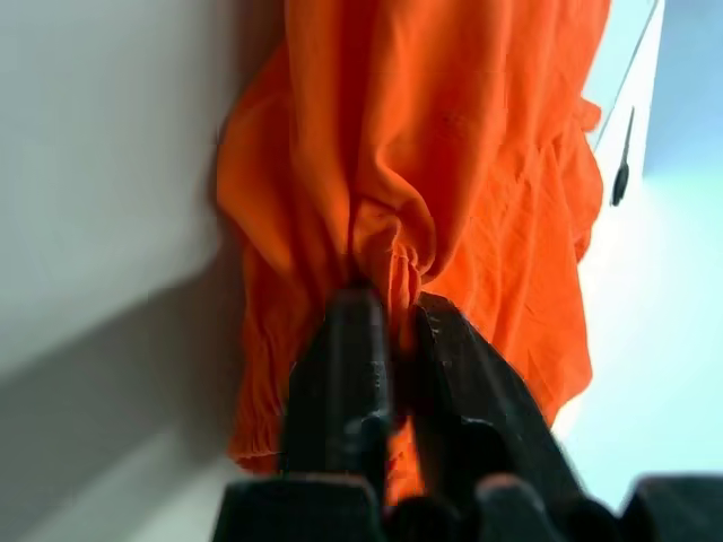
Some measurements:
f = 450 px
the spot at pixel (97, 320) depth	85 mm.
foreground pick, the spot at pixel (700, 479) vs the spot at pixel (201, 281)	The spot at pixel (700, 479).
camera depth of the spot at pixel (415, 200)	85 mm.
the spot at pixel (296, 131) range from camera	82 mm.
